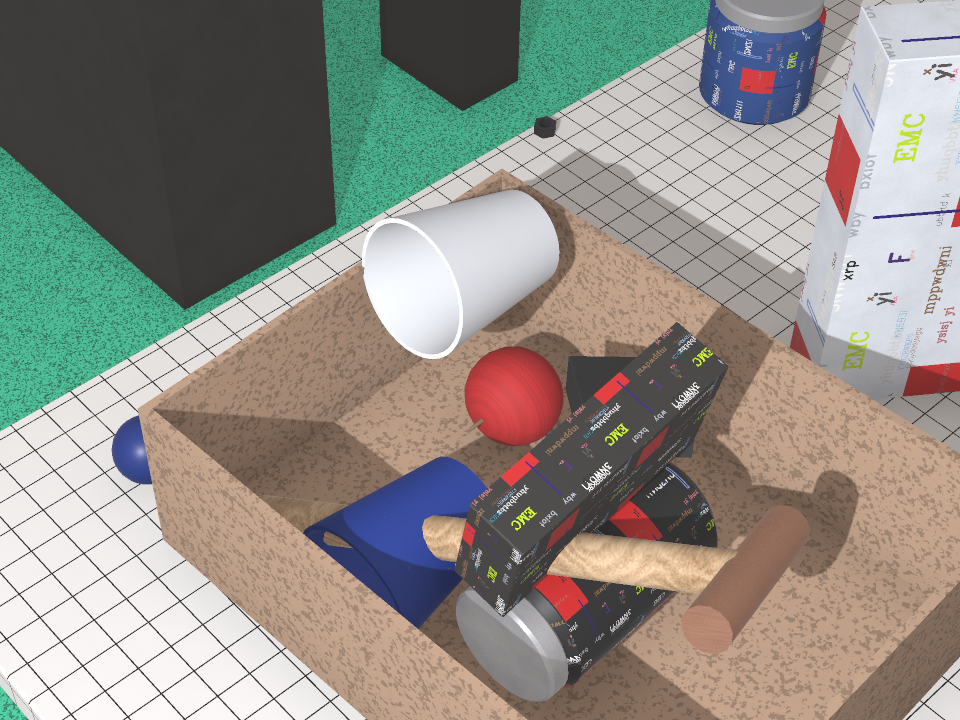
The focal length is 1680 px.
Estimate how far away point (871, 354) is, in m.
1.096
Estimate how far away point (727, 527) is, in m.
1.049
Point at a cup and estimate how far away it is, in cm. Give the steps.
Pixel: (478, 259)
Edges: (377, 314), (533, 198)
Span in the image = √((533 − 377)² + (314 − 198)²) = 194 px
Actual span ≈ 12.1 cm
Distance from the camera = focal length × actual span / span in the image = 1680 × 12.1 / 194 = 104.8 cm
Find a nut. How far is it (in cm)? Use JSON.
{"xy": [545, 127], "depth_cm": 132.9}
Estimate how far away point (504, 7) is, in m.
2.612
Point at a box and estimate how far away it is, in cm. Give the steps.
Pixel: (587, 467)
Edges: (465, 580), (710, 352)
Span in the image = √((710 − 465)² + (580 − 352)²) = 335 px
Actual span ≈ 17.9 cm
Distance from the camera = focal length × actual span / span in the image = 1680 × 17.9 / 335 = 89.8 cm
